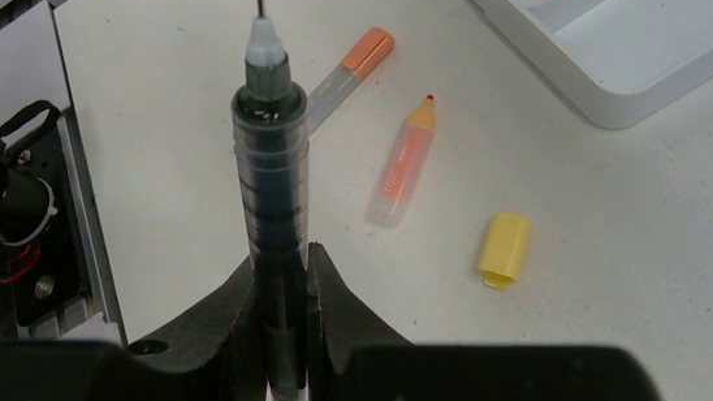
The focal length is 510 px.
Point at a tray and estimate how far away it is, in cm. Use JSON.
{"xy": [638, 29], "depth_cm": 34.5}
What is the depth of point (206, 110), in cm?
45.5
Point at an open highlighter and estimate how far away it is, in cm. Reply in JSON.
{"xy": [401, 163], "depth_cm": 35.5}
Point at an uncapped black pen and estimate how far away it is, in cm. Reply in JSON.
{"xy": [271, 165], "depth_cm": 6.9}
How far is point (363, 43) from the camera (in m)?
0.401
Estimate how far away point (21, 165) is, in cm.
49.8
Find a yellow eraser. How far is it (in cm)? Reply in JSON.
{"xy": [504, 248], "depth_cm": 30.8}
